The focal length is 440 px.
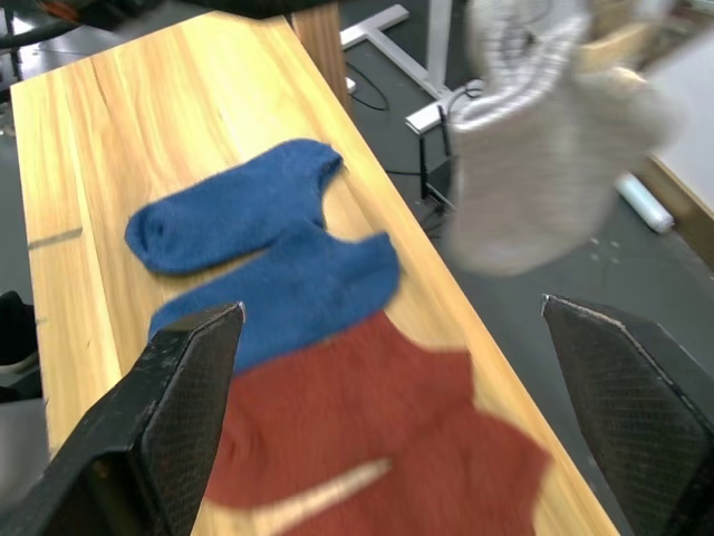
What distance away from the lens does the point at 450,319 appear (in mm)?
290

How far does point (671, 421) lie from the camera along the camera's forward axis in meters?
0.063

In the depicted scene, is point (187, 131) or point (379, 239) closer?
point (379, 239)

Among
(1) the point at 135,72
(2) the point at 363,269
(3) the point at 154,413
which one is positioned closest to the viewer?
(3) the point at 154,413

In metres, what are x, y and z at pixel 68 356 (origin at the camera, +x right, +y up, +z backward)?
(-0.201, -0.065, -0.301)

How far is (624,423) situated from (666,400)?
1.2 centimetres

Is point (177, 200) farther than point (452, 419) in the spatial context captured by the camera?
Yes

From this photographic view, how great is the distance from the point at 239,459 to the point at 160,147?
0.894 feet

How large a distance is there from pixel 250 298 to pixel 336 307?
61 mm

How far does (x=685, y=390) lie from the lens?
0.062 m

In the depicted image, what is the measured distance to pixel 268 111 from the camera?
393 mm

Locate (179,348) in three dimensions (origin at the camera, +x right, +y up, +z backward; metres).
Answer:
(-0.030, -0.014, -0.073)

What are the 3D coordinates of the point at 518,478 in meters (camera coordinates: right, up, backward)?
(0.092, -0.122, -0.247)

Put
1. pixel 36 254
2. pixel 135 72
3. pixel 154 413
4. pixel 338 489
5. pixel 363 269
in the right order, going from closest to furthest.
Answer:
pixel 154 413 → pixel 338 489 → pixel 363 269 → pixel 36 254 → pixel 135 72

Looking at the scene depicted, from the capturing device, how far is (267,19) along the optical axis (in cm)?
11.5

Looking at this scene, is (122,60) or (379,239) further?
(122,60)

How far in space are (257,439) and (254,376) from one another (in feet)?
0.124

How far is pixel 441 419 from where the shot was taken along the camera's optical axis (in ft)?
0.855

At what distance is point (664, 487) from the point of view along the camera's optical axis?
64mm

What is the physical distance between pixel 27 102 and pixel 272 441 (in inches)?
16.13

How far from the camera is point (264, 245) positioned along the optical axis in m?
0.328

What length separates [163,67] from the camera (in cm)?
42.8

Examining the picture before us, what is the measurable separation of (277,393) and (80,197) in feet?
0.816
